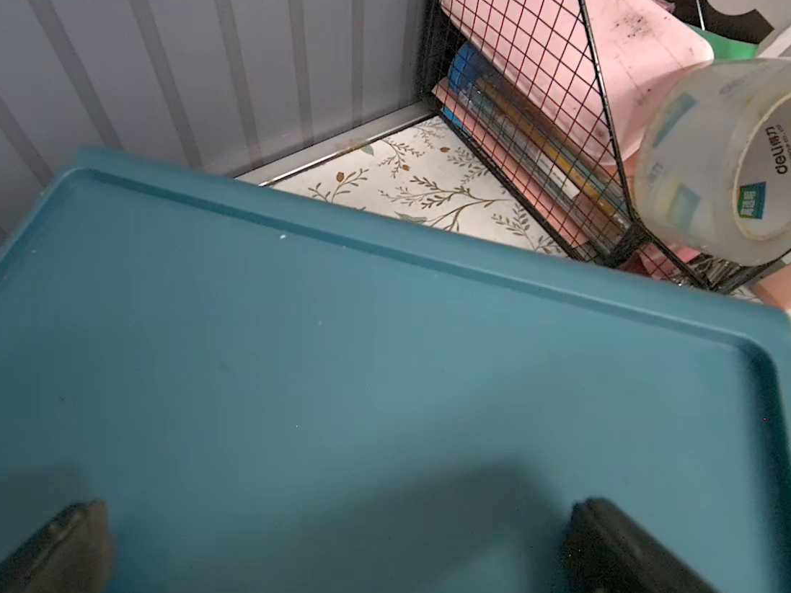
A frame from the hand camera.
- Is the tape roll at 751,192 left or right of the robot hand?
- right
- Would moving the gripper 40 cm in its pointing direction leave it still before the tape roll at 751,192? (Y/N)
- N
